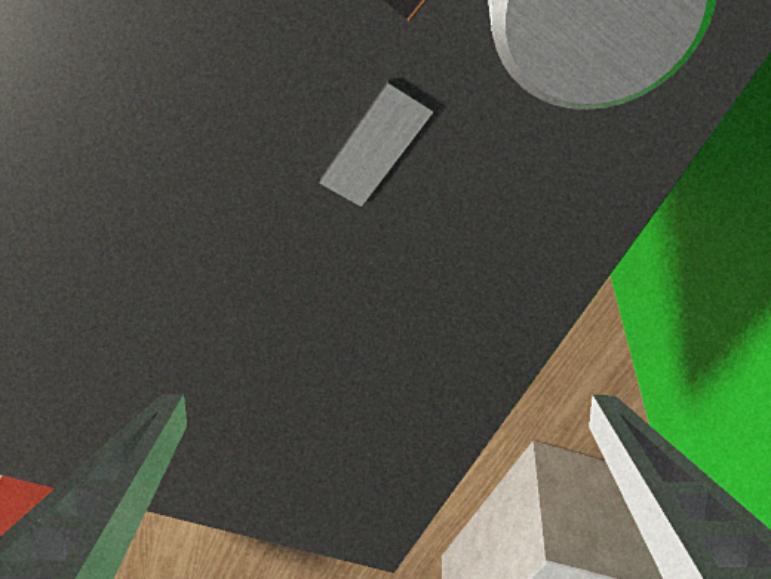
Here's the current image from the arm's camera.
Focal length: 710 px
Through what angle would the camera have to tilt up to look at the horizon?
~49 degrees
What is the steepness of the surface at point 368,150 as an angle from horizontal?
~0 degrees
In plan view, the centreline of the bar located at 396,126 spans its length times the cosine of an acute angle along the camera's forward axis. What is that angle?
~28 degrees
